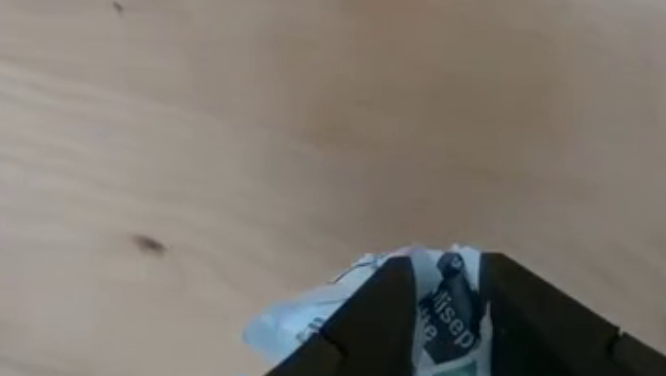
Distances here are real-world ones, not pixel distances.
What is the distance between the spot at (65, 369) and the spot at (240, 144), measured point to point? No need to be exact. 8 centimeters.
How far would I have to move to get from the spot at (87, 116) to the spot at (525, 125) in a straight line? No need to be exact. 9 centimeters.
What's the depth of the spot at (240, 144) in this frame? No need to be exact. 13 centimeters.
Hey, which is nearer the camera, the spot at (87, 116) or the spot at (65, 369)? The spot at (87, 116).
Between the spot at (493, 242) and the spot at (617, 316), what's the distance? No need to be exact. 4 centimeters.
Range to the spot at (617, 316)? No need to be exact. 13 centimeters.
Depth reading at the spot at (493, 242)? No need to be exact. 13 centimeters.
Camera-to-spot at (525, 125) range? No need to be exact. 12 centimeters.
